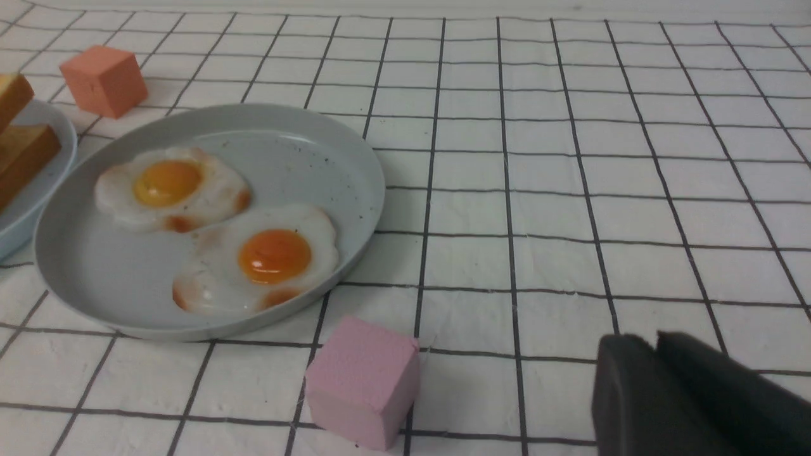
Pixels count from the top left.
How far off is the pink block from whoever took this picture?
Answer:
221 mm
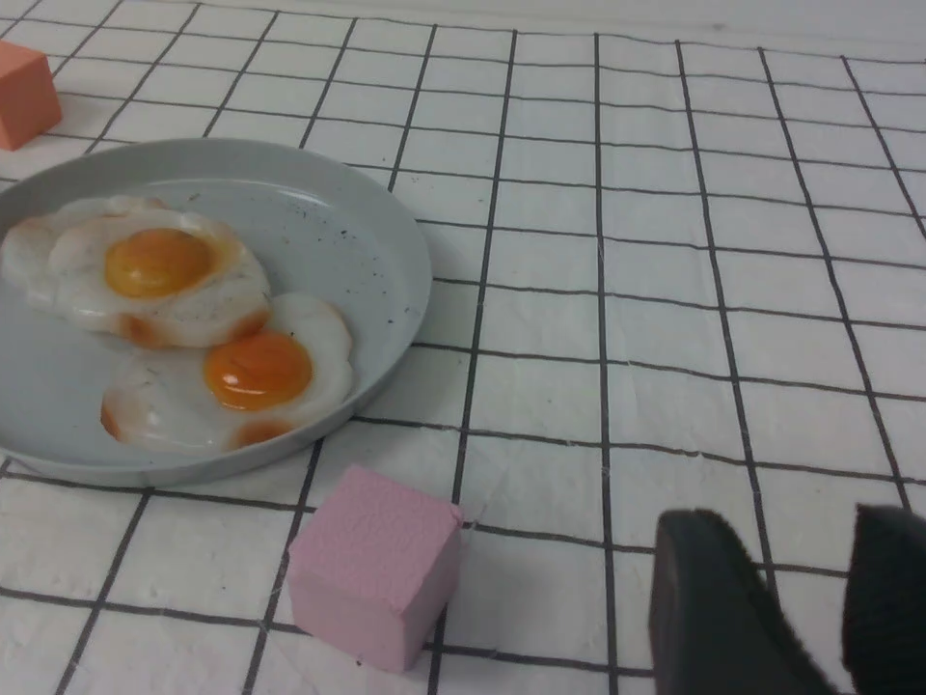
How far off is the grey plate from whoever took this picture?
Answer:
368 mm
